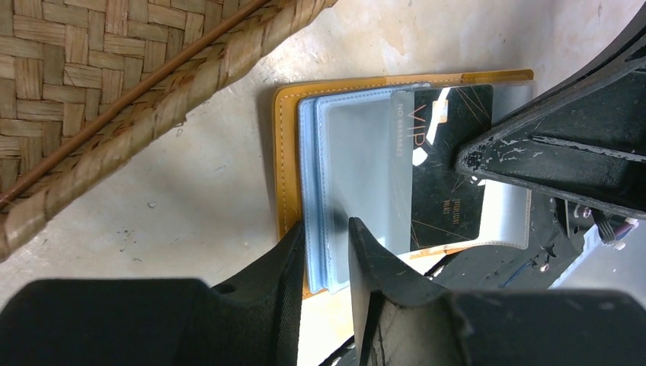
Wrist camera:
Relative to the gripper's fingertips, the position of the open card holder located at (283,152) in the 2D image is higher.
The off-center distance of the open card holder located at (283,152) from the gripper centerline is 1.8 cm to the left.
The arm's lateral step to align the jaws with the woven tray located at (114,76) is 6.8 cm to the left.
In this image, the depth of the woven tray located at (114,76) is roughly 10.3 cm.
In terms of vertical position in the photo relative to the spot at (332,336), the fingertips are further up.
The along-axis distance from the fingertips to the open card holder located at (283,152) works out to 1.5 cm.
